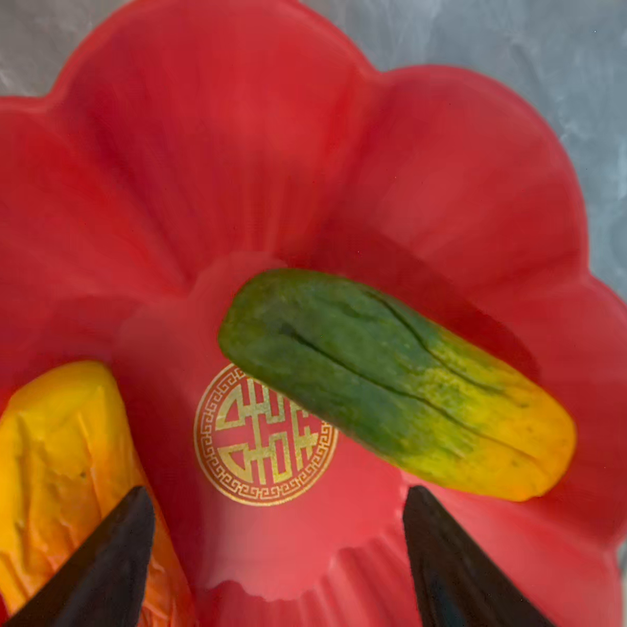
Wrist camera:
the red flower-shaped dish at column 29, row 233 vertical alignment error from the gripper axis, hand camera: 5.8 cm up
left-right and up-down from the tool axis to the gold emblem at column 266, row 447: 0.6 cm left, then 2.8 cm down
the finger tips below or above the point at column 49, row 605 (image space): above
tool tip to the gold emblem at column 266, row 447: 5.2 cm
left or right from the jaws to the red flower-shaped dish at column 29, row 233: left
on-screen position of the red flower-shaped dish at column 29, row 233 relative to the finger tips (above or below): above
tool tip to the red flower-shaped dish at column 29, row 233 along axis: 4.1 cm
